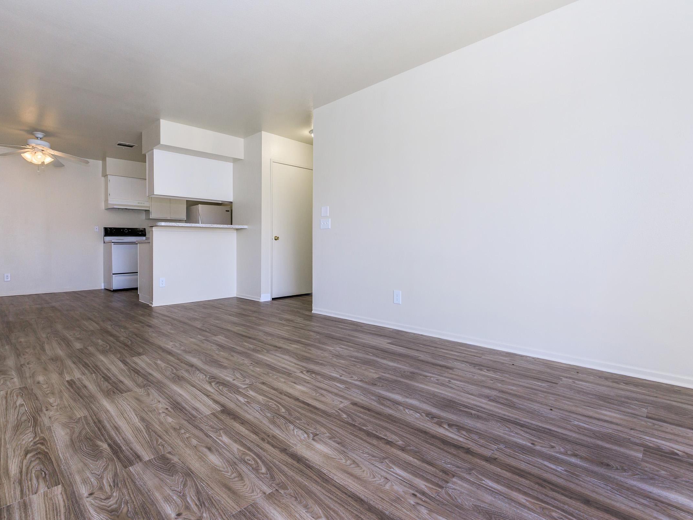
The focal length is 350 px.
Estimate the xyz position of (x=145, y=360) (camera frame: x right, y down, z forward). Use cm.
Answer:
(-135, 68, 230)

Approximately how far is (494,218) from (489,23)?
1.34m

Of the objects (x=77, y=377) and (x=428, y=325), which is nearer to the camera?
(x=77, y=377)

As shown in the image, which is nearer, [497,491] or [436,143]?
[497,491]

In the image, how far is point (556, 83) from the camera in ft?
7.78

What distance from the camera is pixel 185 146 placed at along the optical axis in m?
4.36

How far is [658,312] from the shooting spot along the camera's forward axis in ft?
6.86

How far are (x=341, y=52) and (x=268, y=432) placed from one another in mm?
2715

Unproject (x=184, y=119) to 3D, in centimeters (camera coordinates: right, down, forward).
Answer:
(-198, -170, 417)

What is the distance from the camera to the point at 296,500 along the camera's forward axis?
107 centimetres

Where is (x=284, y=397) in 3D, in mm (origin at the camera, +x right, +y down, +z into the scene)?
(-321, 707, 1784)

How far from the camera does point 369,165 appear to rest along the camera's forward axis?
3.43m

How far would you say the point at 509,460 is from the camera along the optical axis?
129cm

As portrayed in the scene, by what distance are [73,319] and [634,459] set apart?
4510mm

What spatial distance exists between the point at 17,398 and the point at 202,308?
8.06ft

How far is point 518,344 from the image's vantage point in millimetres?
2562

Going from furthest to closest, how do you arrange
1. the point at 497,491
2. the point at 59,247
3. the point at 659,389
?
the point at 59,247 > the point at 659,389 > the point at 497,491

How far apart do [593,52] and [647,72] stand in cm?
32

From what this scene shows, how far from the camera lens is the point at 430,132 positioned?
297 cm

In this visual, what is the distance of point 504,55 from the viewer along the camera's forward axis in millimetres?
2579

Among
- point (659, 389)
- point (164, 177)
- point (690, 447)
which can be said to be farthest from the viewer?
point (164, 177)

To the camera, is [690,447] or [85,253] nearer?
[690,447]

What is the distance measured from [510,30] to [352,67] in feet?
3.97
